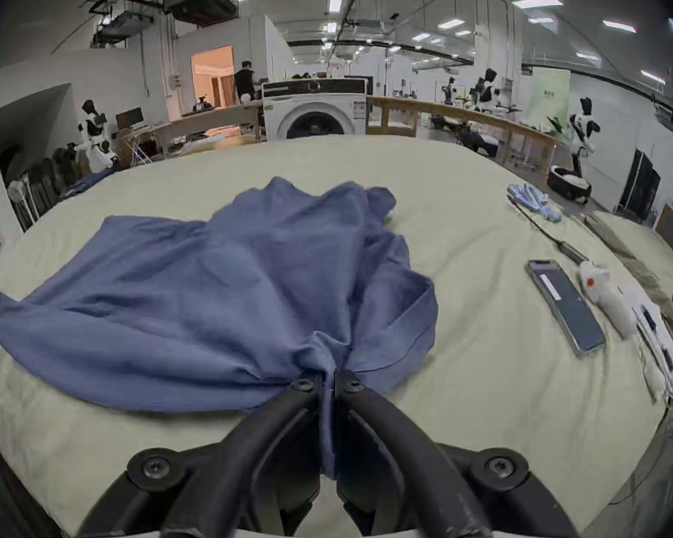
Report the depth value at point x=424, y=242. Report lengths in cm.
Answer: I'd estimate 28 cm.
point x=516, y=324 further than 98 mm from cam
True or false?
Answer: True.
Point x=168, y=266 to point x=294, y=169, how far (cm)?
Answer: Best guess: 38 cm.
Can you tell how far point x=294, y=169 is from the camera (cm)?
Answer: The camera is 51 cm from point x=294, y=169.
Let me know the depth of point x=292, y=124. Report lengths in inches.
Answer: Maybe 47 in.
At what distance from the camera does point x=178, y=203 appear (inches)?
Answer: Point x=178, y=203 sits about 15 in away.
